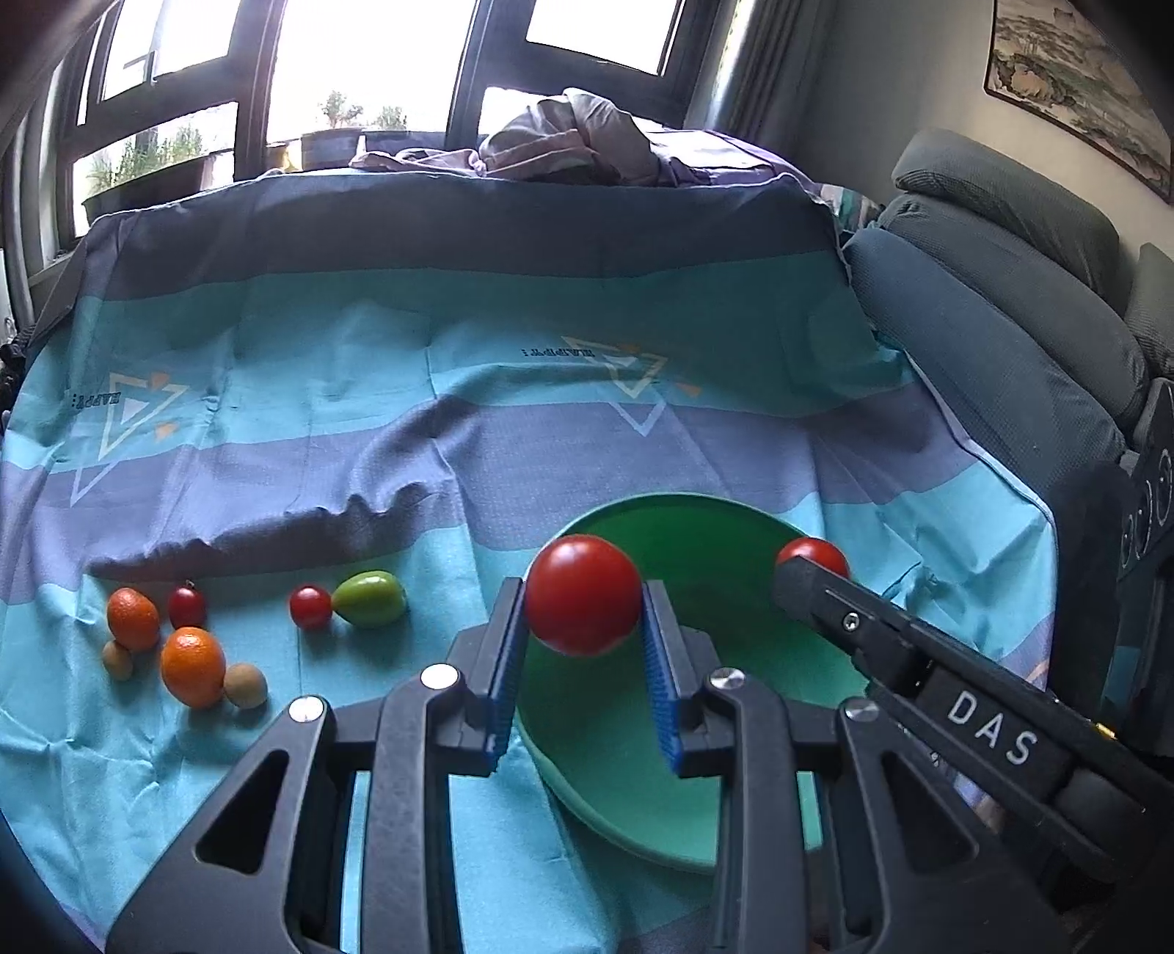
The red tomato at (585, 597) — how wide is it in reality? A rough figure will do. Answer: around 1 in
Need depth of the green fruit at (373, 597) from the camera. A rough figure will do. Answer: around 9 in
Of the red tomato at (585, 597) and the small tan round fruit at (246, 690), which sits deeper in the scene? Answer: the small tan round fruit
